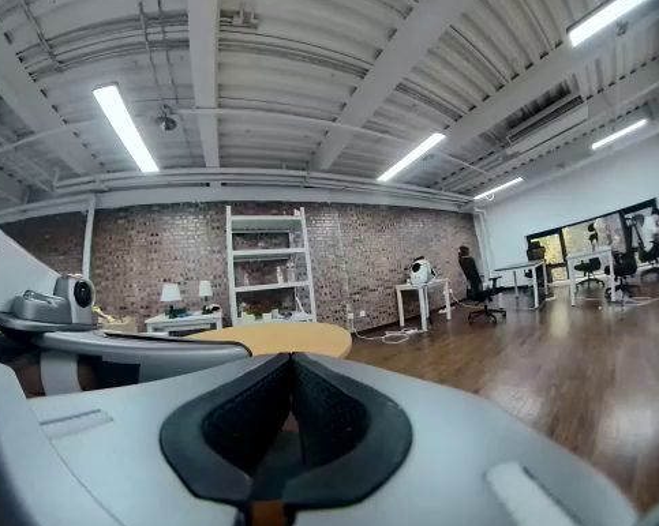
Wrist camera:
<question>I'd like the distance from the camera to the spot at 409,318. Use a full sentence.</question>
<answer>The camera is separated from the spot at 409,318 by 4.04m.</answer>
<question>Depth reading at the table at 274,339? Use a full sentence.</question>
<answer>In this image, the depth of the table at 274,339 is roughly 0.99m.</answer>
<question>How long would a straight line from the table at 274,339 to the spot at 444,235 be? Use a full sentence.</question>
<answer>A string stretched from the table at 274,339 to the spot at 444,235 would measure 5.08m.</answer>
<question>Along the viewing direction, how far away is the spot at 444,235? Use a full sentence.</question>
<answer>The distance between the camera and the spot at 444,235 comes out to 4.87m.</answer>
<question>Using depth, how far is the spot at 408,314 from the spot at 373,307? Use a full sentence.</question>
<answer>The straight-line distance between the spot at 408,314 and the spot at 373,307 is 0.89m.</answer>
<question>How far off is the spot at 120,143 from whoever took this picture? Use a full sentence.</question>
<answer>Relative to the camera, the spot at 120,143 sits at a depth of 1.54m.</answer>
